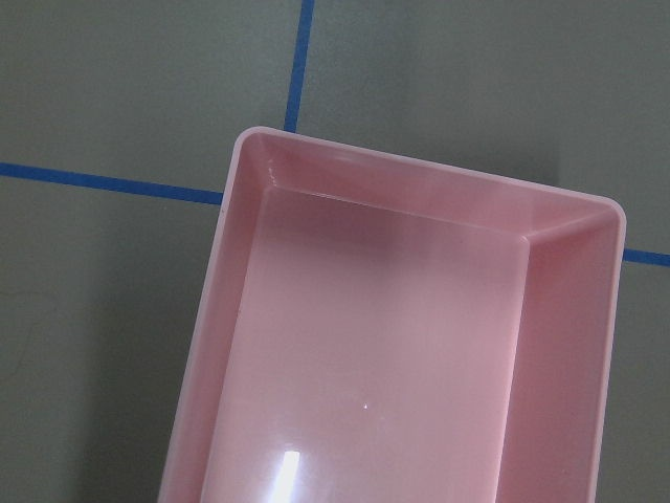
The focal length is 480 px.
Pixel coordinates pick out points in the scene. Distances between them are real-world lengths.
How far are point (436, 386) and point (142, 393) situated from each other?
0.22 metres

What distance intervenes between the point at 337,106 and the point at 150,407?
10.89 inches

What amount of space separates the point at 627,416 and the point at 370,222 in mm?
262

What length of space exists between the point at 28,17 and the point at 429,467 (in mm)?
476

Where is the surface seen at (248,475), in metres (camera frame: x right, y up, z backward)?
(-0.065, -0.168, -0.361)

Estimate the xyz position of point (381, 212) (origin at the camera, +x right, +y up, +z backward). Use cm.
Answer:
(3.6, 3.0, -38.9)

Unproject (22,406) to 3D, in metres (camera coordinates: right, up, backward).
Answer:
(-0.231, -0.115, -0.355)

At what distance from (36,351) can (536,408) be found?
37.2 centimetres

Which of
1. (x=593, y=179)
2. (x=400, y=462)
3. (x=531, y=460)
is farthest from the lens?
(x=593, y=179)

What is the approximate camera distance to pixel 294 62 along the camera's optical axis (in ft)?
1.31

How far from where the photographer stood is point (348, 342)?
37.7cm

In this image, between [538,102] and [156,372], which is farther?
[538,102]

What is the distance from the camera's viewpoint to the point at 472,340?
386mm

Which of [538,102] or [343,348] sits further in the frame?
[538,102]

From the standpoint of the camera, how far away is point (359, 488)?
0.37 metres

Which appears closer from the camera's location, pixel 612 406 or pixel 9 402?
pixel 9 402

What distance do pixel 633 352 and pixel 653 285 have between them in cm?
5.9

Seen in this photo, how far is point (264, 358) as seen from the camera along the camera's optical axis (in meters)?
0.37

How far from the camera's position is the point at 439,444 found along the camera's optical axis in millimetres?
375

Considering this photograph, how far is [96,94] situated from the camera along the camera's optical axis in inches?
15.08

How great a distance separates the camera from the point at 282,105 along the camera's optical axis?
1.294ft

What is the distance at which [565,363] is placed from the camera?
0.33 metres

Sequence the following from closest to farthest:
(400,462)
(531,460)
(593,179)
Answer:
(531,460) < (400,462) < (593,179)
